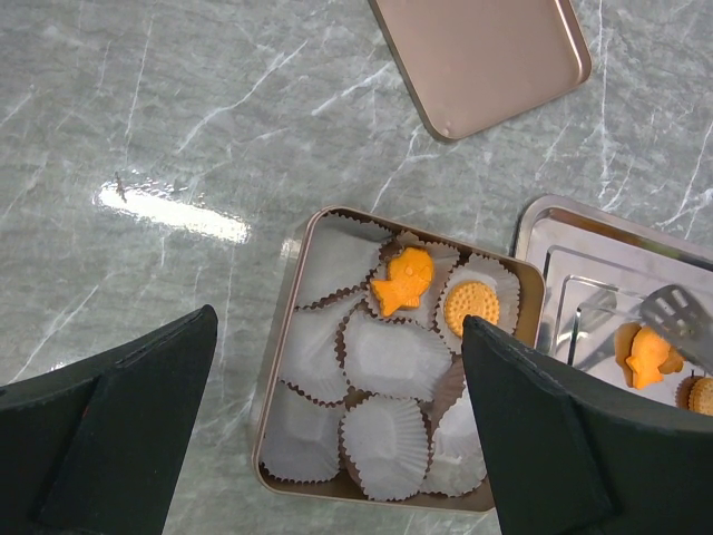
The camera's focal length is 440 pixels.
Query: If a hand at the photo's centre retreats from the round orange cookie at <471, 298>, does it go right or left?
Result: left
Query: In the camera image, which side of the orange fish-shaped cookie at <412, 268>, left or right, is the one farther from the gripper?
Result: right
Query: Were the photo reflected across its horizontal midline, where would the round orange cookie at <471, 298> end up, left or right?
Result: right
